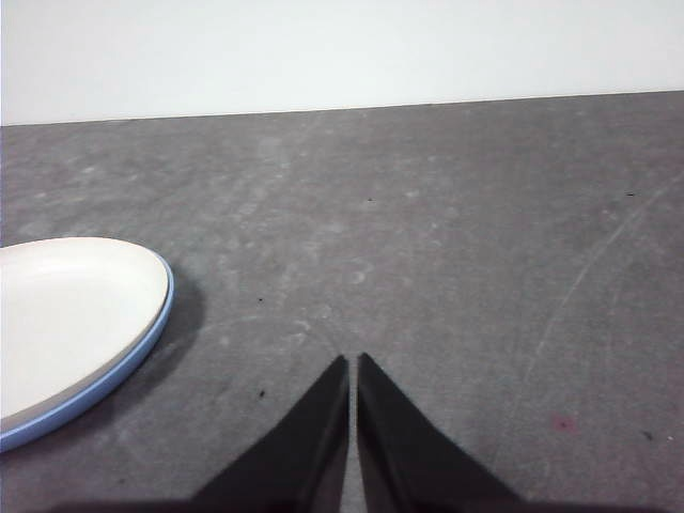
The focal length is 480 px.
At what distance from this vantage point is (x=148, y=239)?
44.3 cm

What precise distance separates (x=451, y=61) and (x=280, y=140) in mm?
262

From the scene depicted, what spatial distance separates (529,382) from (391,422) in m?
0.20

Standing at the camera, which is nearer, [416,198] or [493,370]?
[493,370]

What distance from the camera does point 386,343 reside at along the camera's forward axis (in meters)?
0.30

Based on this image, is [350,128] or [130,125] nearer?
[350,128]

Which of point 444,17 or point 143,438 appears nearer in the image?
point 143,438

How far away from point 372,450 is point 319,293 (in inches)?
10.06

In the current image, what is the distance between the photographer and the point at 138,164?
61.0 centimetres

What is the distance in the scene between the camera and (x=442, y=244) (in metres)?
0.39

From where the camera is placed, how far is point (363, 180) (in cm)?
50.7

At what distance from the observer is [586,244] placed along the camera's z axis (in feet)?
1.21

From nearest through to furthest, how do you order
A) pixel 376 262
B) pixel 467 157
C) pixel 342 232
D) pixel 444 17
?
pixel 376 262, pixel 342 232, pixel 467 157, pixel 444 17

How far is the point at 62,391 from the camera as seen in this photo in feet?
0.80

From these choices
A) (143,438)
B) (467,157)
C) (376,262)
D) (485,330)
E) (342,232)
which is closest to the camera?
(143,438)

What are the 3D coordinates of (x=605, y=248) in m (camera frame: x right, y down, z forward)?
(0.190, -0.005, 0.361)

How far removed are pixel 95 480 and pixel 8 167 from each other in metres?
0.58

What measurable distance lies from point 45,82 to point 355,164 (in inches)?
22.51

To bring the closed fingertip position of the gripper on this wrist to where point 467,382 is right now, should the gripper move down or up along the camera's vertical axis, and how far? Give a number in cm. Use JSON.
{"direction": "down", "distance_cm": 4.1}

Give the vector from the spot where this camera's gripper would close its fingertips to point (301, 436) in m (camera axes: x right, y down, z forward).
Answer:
(-0.009, 0.001, -0.041)

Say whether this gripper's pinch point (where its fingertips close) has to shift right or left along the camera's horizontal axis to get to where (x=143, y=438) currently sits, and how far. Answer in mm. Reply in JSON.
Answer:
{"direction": "left", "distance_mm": 110}

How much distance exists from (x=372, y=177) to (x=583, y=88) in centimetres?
36.3

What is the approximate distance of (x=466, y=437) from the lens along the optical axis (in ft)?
0.78

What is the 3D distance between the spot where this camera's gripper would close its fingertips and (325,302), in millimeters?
215

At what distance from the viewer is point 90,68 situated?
750mm

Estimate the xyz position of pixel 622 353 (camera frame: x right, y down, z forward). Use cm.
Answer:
(15.4, 5.6, 27.4)

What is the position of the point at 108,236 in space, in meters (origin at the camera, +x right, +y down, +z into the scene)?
(-0.227, -0.017, 0.454)
